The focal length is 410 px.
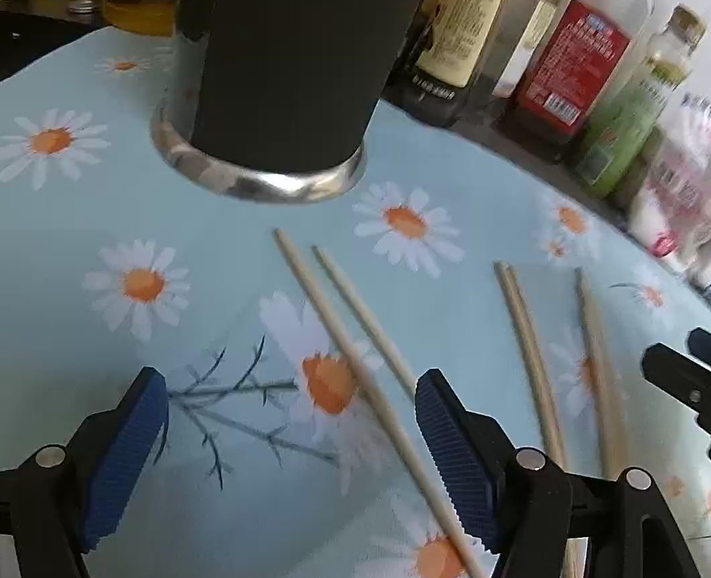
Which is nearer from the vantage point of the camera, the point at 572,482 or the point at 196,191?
the point at 572,482

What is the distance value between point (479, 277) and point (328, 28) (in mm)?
134

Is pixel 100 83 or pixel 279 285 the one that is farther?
pixel 100 83

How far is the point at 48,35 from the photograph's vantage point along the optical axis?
9.23 inches

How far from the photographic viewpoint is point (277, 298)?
153 millimetres

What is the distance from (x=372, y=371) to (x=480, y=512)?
0.079m

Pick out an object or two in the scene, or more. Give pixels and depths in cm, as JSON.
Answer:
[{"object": "black holder", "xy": [304, 13], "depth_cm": 12.1}]

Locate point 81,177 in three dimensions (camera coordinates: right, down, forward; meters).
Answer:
(-0.119, -0.049, 0.149)

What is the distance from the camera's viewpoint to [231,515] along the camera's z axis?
0.103 m

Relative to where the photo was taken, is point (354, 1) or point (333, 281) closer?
point (354, 1)

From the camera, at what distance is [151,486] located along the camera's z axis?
99 millimetres

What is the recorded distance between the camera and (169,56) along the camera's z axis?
0.231 meters

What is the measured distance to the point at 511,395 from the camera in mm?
167

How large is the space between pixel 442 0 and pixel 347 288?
20.9cm

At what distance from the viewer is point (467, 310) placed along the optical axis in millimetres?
186

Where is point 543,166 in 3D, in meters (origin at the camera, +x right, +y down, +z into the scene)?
(0.169, -0.103, 0.327)

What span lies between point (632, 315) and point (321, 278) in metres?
0.231

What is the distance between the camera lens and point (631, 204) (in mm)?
316
